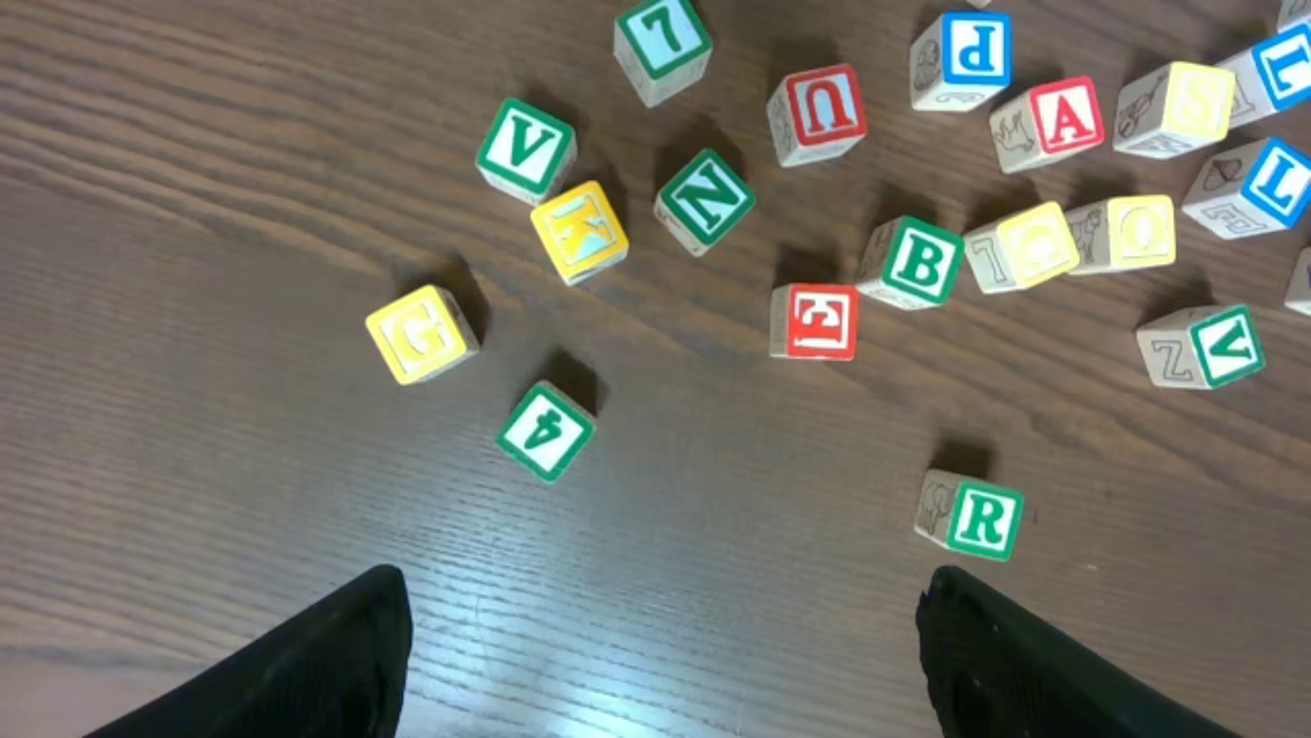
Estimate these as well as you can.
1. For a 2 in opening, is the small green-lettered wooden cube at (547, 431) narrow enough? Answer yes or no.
yes
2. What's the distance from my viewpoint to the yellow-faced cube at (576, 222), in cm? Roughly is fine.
26 cm
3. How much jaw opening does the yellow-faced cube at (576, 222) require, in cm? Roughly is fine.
3 cm
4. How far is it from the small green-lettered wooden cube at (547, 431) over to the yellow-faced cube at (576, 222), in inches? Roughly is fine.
3 in
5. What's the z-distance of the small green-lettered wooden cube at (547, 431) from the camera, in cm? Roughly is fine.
26 cm
